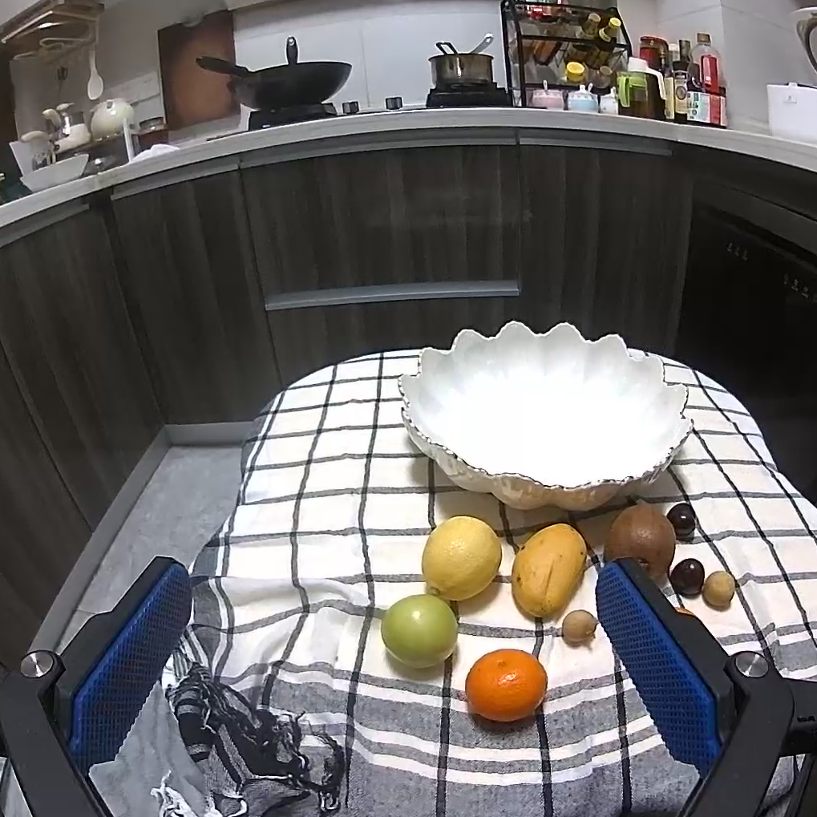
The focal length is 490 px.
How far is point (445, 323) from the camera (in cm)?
112.2
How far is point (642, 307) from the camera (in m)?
1.058
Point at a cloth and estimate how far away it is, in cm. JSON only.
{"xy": [339, 507], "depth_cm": 43.7}
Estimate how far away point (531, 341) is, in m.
0.566
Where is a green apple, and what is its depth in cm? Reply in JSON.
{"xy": [419, 630], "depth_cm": 27.8}
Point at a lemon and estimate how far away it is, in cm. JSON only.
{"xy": [463, 550], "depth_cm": 32.4}
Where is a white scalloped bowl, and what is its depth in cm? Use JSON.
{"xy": [566, 420], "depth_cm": 51.2}
